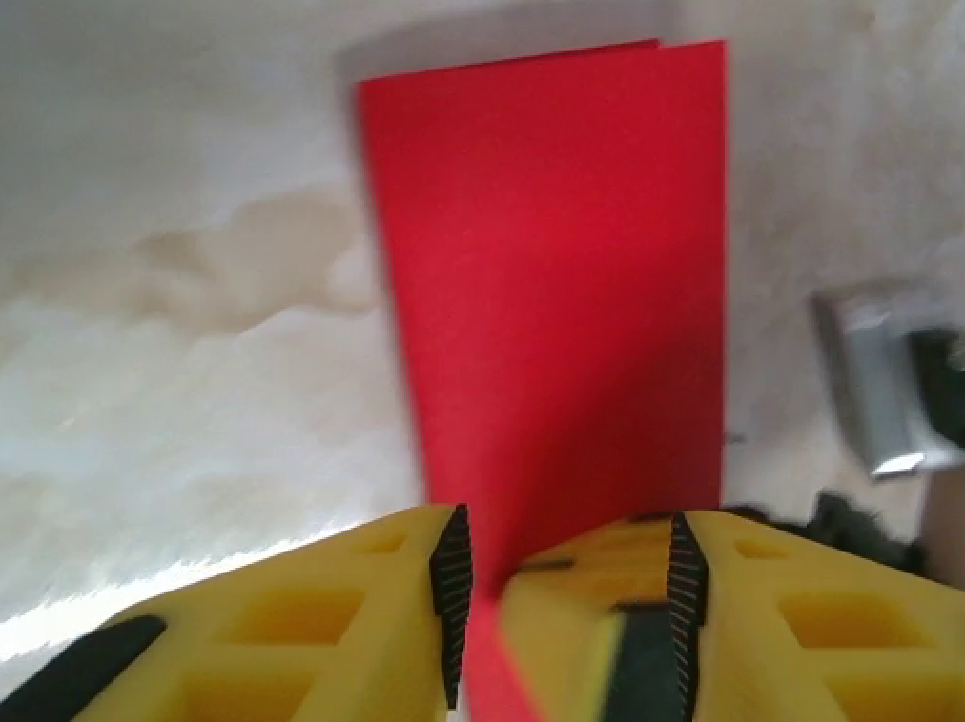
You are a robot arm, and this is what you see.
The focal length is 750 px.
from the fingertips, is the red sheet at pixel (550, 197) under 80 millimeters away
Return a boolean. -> False
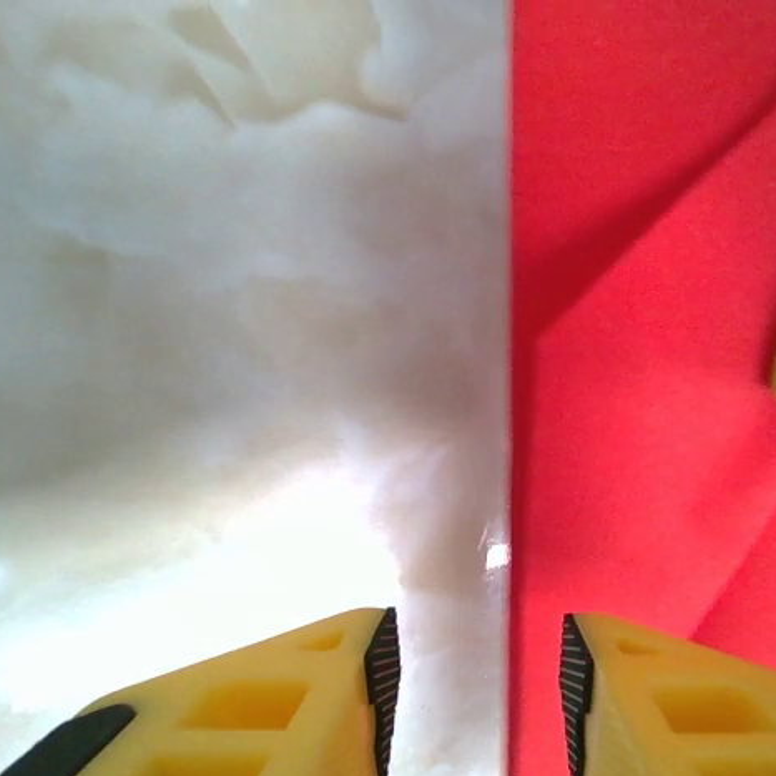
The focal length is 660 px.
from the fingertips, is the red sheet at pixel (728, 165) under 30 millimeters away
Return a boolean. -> False
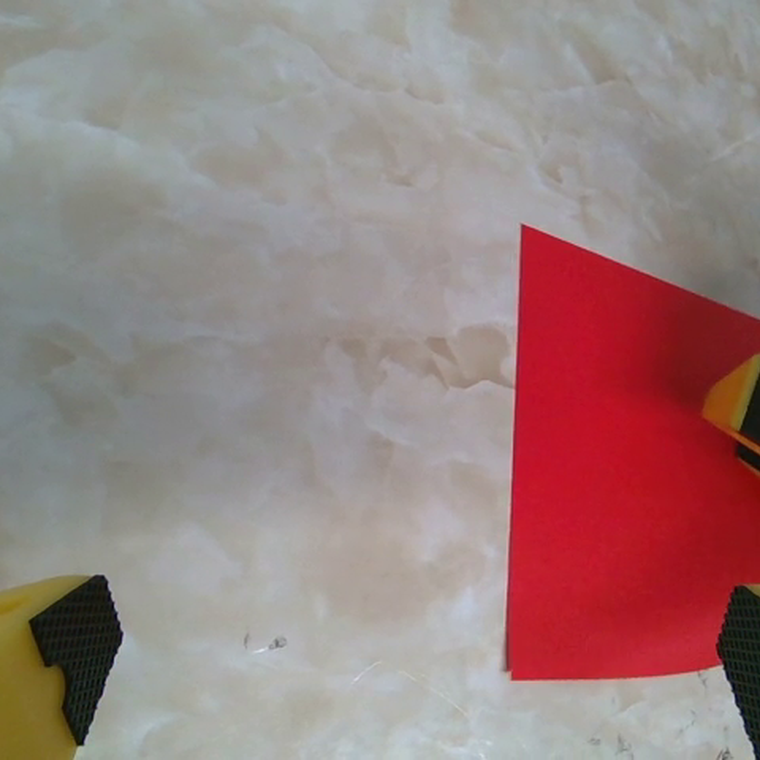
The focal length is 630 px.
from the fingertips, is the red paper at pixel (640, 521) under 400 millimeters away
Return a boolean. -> True
